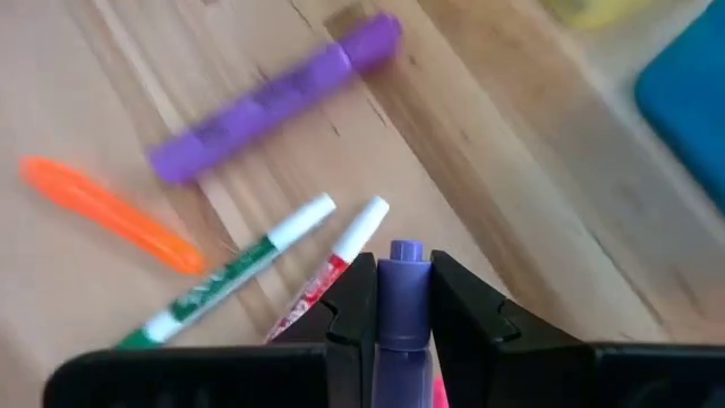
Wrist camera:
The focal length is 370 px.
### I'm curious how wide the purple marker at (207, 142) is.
Roughly 1.7 cm.

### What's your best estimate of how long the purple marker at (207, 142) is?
Roughly 12.6 cm.

